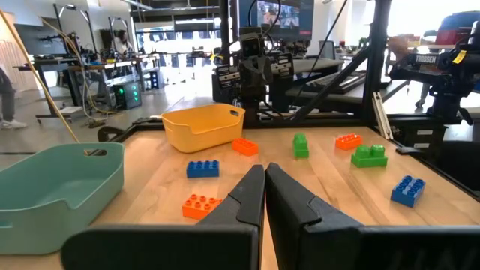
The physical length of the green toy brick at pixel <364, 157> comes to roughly 7 cm.
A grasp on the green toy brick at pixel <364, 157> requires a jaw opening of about 4 cm.
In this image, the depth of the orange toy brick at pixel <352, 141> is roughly 59 cm.
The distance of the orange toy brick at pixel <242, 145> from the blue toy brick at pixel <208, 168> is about 13 cm.
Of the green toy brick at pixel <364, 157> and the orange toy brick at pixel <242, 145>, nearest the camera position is the green toy brick.
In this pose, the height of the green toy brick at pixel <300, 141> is 4 cm.
